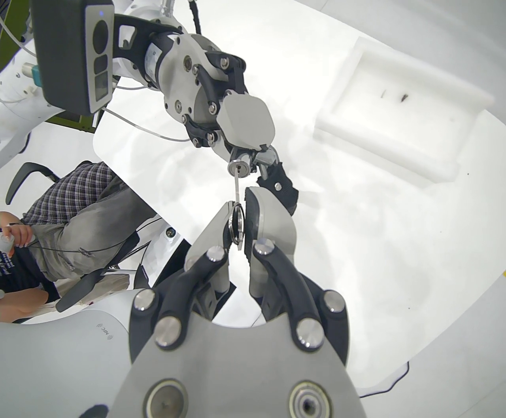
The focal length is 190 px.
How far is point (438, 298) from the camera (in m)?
0.339
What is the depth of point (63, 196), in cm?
67.0
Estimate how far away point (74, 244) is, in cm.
65.8
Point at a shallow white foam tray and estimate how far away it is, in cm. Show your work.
Pixel: (389, 103)
Opposite edges: (383, 157), (426, 63)
Span in the image = √((426 - 383)² + (157 - 63)²) = 103 px
Physical span ≈ 17.2 cm
Distance = focal length · physical span / span in the image = 190 · 17.2 / 103 = 31.7 cm
